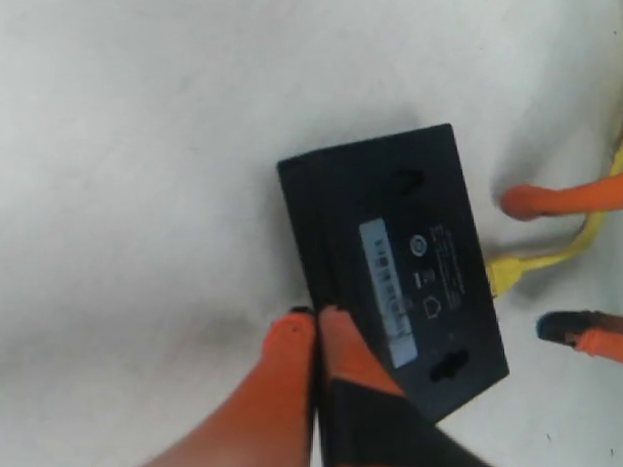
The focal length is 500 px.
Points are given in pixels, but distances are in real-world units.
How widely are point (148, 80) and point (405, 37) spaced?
0.299 feet

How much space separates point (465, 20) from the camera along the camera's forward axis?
0.614 ft

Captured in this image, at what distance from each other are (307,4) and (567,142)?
13.8 centimetres

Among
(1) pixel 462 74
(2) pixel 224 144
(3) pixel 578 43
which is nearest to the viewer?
(2) pixel 224 144

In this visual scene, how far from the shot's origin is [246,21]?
0.14 metres

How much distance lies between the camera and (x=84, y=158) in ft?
0.37

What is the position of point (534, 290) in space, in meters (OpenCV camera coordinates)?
(0.089, 0.023, 0.203)

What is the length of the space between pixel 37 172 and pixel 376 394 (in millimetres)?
83

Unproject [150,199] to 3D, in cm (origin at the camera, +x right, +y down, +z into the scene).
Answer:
(-3.9, -0.8, 12.1)

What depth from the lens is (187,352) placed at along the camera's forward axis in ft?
0.41

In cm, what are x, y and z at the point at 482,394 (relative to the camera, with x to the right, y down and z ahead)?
(6.1, 5.8, 18.4)

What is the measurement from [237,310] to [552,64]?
0.583ft

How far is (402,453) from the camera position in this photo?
0.216 ft

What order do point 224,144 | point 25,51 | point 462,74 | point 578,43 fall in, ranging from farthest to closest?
point 578,43
point 462,74
point 224,144
point 25,51

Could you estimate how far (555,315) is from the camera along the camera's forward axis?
0.606 feet

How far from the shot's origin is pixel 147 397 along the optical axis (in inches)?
4.73

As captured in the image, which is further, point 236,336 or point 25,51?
point 236,336

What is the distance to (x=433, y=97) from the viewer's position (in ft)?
0.58

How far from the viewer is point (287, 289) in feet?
0.46

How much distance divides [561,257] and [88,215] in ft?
0.59

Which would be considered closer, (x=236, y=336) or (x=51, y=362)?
(x=51, y=362)

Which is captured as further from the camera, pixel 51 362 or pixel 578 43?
pixel 578 43

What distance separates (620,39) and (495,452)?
210mm
